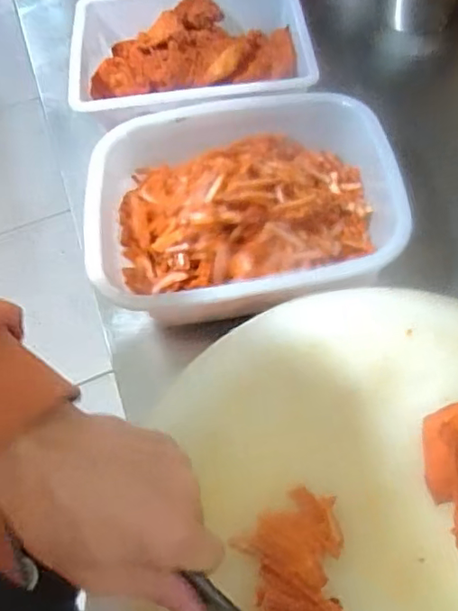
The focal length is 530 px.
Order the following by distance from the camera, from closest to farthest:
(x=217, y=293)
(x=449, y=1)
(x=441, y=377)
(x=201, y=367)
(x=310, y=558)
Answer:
(x=310, y=558) < (x=441, y=377) < (x=201, y=367) < (x=217, y=293) < (x=449, y=1)

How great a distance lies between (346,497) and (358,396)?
0.254 ft

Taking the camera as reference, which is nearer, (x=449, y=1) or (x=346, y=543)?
(x=346, y=543)

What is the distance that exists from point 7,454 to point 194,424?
178 millimetres

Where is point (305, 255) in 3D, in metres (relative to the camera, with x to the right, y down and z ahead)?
(0.087, -0.055, 0.568)

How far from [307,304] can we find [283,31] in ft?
1.71

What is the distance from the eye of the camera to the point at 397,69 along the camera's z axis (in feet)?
2.68

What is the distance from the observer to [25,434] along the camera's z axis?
11.09 inches

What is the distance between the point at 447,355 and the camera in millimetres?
424

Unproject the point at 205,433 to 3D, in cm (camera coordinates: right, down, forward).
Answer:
(-1.4, 9.9, 43.4)

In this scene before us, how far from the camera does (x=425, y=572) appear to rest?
1.176ft

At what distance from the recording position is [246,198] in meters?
0.56

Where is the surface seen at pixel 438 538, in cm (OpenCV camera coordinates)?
(15.1, 16.7, 36.5)

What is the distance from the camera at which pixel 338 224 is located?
1.959 ft

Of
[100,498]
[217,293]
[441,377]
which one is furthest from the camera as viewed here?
[217,293]

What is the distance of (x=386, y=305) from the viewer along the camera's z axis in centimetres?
45.2

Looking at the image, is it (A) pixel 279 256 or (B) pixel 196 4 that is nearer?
(A) pixel 279 256

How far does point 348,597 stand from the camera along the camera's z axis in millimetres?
361

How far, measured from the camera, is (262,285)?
516 millimetres

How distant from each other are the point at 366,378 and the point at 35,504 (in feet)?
0.83

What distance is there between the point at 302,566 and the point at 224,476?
0.09 meters

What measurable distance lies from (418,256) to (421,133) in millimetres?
461

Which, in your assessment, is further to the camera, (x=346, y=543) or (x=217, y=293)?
(x=217, y=293)
